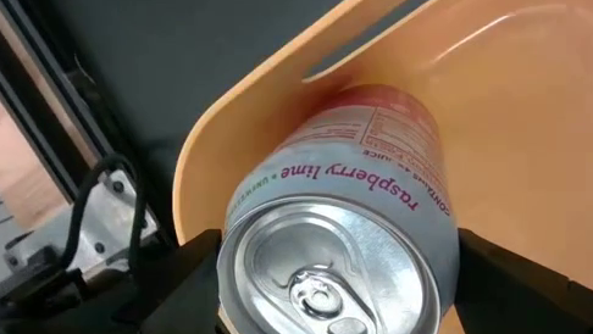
If I'm looking through this camera, how far away is pixel x=208, y=238? Answer: about 9.6 centimetres
What's the distance from my viewpoint to pixel x=310, y=142? Answer: about 10.5 centimetres
Pixel x=515, y=304 is how far from the camera? Answer: about 7.1 centimetres
Who is nearer to the camera, pixel x=282, y=24 or pixel x=78, y=57? Answer: pixel x=282, y=24
Is pixel x=149, y=59 nearer to the camera than pixel x=411, y=151, or the other way round? Answer: pixel x=411, y=151
